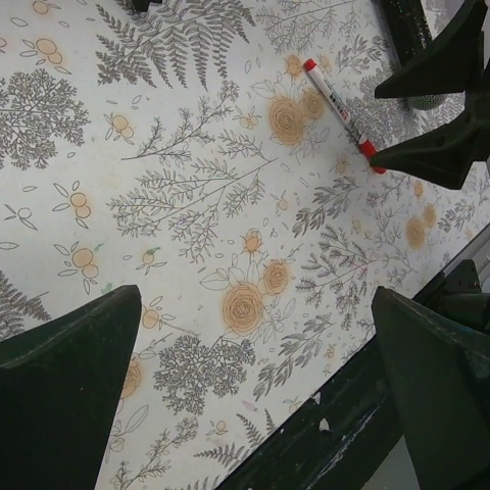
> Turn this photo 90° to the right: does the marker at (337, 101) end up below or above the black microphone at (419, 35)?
above
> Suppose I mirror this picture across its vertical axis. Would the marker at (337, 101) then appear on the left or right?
left
